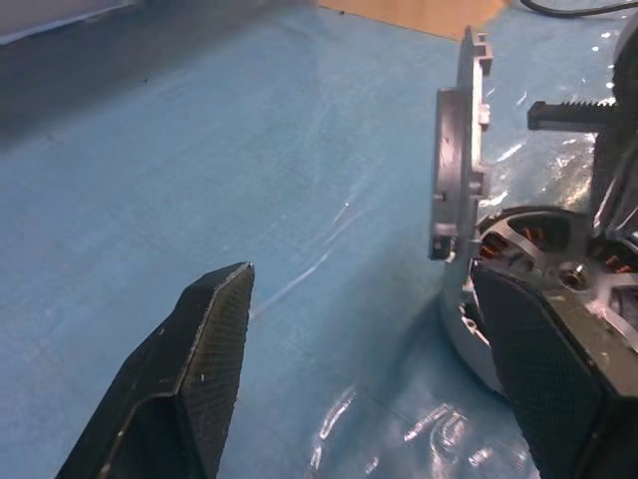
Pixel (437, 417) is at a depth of 15 centimeters.
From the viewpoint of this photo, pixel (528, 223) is 17 centimeters away.
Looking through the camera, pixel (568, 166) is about 26 centimeters away.
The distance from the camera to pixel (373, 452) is 15 centimeters.
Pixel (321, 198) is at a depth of 24 centimeters.
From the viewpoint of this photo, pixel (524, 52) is 36 centimeters away.
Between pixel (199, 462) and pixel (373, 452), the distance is 10 centimeters.
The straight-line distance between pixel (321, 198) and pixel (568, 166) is 16 centimeters.
